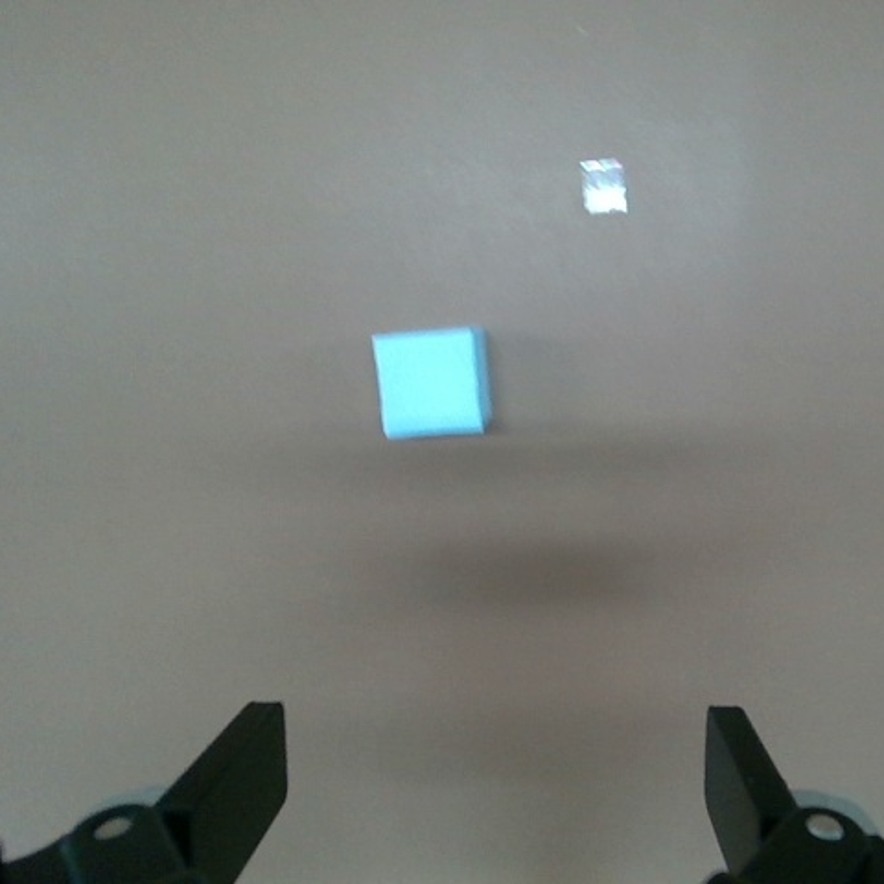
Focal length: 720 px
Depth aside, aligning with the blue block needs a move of 5.6 centimetres to the left and 8.7 centimetres up.
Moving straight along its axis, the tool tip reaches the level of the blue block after 27.5 centimetres.
